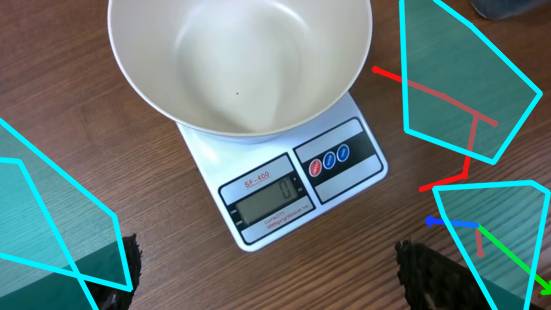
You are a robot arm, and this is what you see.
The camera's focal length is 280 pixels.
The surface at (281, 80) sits 24cm from the camera.
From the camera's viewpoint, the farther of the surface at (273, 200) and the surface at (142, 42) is the surface at (273, 200).
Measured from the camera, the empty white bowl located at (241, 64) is 24cm away.
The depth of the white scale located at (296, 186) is 24cm.
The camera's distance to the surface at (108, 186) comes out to 25cm.
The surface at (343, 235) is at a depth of 26cm.
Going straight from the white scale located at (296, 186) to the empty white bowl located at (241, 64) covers 12cm.
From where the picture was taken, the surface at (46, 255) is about 24cm away.
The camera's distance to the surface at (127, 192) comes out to 25cm.
